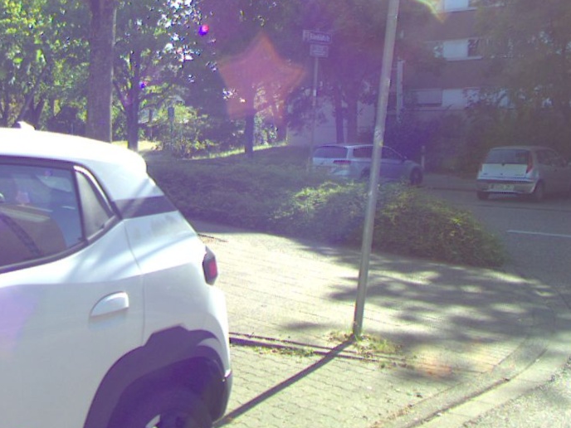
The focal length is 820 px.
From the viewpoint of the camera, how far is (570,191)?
26.8 metres

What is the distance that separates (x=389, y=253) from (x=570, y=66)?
978 inches

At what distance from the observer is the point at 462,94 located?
5425 centimetres

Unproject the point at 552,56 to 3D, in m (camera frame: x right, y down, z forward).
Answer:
(9.79, -5.90, 34.64)

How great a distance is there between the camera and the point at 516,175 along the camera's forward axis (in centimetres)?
2411

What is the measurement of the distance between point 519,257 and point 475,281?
9.40 feet

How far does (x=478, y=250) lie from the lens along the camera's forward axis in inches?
424

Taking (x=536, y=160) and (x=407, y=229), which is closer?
(x=407, y=229)

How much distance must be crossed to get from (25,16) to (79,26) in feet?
32.4

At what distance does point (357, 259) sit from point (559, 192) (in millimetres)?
18525

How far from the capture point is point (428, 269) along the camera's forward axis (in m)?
9.55

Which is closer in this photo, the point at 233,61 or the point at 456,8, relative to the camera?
the point at 233,61

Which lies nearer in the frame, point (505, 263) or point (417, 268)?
point (417, 268)

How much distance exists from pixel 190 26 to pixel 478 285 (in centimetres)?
2712

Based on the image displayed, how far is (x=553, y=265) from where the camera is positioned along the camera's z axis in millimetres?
10850

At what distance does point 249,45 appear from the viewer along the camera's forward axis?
4006 cm

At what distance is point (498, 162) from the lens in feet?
80.1

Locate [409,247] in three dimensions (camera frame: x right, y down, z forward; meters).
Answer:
(1.45, 0.38, 11.10)

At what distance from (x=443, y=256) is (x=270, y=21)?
2864 cm

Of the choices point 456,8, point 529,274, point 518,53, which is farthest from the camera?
point 456,8

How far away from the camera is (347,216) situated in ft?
38.2

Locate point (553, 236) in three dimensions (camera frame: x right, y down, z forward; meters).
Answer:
(3.82, 0.28, 13.83)

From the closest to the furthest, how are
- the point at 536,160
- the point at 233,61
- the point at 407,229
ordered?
1. the point at 407,229
2. the point at 536,160
3. the point at 233,61
